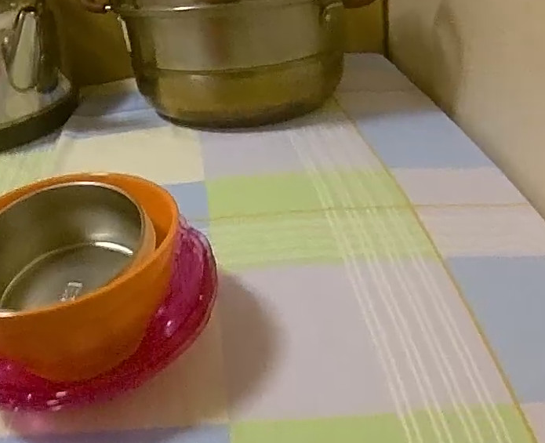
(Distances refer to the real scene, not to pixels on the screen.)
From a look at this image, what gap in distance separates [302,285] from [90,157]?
0.330m

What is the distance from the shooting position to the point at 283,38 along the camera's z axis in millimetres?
609

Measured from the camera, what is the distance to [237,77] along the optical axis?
2.042 feet

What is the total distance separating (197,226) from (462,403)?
0.881 ft

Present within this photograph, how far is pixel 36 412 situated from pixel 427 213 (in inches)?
13.84

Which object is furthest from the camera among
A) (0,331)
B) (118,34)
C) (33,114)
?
(118,34)

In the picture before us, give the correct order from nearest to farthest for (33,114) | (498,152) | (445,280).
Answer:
1. (445,280)
2. (498,152)
3. (33,114)

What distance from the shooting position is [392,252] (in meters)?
0.453

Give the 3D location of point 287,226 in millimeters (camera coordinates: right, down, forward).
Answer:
(12, 4, 489)

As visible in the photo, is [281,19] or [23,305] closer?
[23,305]

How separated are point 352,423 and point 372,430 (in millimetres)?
12

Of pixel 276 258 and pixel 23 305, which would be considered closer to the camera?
pixel 23 305

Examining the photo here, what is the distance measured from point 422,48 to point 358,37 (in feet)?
0.486

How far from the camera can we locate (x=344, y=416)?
319 millimetres

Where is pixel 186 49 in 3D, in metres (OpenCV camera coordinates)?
(-0.086, -0.188, 0.614)

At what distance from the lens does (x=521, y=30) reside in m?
0.502

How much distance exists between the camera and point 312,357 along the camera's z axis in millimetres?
360

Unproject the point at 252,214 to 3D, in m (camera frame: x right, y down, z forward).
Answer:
(-0.017, -0.006, 0.508)

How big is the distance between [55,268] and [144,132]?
13.58 inches

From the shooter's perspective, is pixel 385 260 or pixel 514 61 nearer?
pixel 385 260

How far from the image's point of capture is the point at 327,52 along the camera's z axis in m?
0.650

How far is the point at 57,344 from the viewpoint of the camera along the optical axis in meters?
0.282

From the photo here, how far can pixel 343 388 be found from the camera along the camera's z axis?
33.8 centimetres
